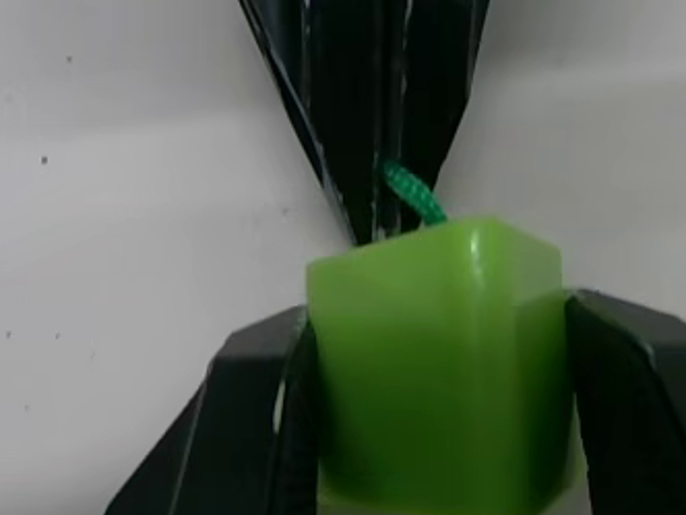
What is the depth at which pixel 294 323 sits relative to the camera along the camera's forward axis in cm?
9.1

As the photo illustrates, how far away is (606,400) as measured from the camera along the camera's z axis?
8.0 cm

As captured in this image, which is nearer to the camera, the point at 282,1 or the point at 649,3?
the point at 282,1

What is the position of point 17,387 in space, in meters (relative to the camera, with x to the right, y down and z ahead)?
(-0.040, 0.016, 0.100)

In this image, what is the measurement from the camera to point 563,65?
111 millimetres

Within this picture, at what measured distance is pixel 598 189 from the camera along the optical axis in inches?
4.22

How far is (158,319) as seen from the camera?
103mm

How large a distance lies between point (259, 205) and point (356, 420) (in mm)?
33

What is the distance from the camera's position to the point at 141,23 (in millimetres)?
112

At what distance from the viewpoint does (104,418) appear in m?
0.099

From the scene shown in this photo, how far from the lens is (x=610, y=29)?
0.373ft

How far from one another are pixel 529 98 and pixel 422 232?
1.45 inches

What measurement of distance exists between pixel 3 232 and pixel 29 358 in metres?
0.017

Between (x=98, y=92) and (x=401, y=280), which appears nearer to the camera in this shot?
(x=401, y=280)

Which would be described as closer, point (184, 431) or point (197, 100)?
point (184, 431)

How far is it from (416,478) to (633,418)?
0.88 inches

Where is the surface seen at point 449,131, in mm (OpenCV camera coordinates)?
(12, -15, 95)

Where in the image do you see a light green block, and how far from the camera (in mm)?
[443,375], 80 mm
